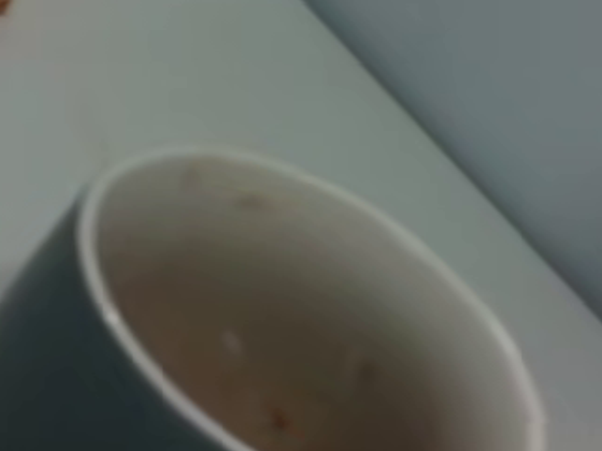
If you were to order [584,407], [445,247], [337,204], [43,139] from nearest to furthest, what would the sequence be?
1. [337,204]
2. [43,139]
3. [584,407]
4. [445,247]

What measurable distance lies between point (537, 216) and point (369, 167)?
78mm

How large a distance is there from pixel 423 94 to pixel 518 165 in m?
0.06

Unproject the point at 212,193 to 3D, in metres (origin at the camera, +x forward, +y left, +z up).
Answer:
(0.204, 0.016, 0.006)

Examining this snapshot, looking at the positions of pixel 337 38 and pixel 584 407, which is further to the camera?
pixel 337 38

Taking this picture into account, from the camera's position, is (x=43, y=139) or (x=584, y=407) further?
(x=584, y=407)

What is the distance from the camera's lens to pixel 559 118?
1.499ft

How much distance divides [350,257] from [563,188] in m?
0.26

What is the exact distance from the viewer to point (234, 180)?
204 mm

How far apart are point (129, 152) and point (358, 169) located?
0.350ft

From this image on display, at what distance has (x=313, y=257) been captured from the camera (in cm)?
21.2

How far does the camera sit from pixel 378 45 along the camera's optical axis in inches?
20.77

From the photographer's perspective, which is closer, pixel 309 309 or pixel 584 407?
pixel 309 309

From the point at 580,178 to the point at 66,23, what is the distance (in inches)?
8.19

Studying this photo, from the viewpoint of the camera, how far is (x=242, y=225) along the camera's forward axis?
0.21 m

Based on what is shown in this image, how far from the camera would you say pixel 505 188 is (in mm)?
477

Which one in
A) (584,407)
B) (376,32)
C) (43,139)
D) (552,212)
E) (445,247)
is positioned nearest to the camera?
(43,139)

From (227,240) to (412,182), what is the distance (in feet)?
0.81

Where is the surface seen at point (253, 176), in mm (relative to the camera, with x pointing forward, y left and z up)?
(204, 9, 9)

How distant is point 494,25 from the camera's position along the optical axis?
47.9cm

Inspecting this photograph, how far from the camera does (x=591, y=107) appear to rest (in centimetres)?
44.6

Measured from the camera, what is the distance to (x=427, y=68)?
0.51 m

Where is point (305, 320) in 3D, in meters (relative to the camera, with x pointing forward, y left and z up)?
(0.216, -0.001, -0.018)
